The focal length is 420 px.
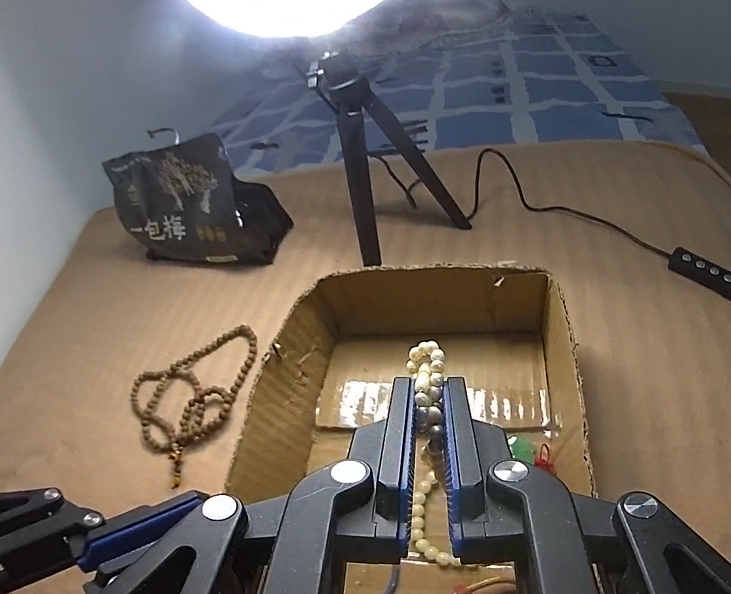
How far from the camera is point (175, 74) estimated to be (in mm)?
826

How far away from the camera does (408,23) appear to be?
883mm

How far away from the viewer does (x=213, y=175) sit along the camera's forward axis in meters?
0.385

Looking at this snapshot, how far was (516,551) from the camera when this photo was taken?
0.064 metres

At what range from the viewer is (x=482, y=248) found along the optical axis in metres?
0.365

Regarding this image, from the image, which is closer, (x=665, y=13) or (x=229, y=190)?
(x=229, y=190)

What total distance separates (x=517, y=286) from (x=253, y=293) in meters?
0.260

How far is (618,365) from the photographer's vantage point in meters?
0.245

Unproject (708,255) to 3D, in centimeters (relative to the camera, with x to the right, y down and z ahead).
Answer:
(29.8, -3.4, 27.7)

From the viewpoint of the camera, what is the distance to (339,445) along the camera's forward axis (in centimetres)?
26.5

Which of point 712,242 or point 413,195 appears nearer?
point 712,242

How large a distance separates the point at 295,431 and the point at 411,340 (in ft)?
0.351

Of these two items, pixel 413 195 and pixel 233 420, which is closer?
pixel 233 420

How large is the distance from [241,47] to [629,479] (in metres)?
1.249

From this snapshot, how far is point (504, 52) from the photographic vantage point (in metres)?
0.801

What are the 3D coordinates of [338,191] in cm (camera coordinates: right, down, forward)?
(-3.5, -12.7, 49.8)

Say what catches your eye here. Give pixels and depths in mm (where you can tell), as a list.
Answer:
- cream pearl necklace (427, 357)
- box (564, 347): 211 mm

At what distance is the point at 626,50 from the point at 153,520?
1709mm
